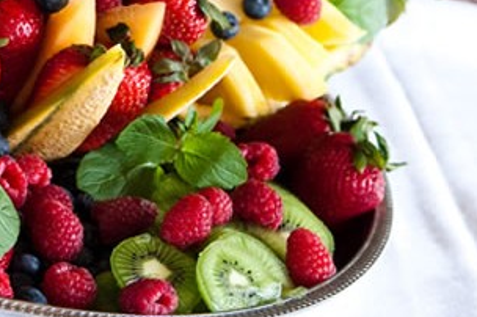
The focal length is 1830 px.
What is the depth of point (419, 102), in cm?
121.0
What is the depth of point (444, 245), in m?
1.035
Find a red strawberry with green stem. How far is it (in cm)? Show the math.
Location: (344, 171)
Edges: (314, 212), (374, 123)
Span in pixels = √((374 − 314)² + (212 − 123)²) = 107 px
Actual span ≈ 5.7 cm
Distance from the camera = focal length × actual span / span in pixels = 1830 × 5.7 / 107 = 97.5 cm
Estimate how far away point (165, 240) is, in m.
0.904
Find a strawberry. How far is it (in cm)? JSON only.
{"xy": [18, 36], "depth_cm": 93.4}
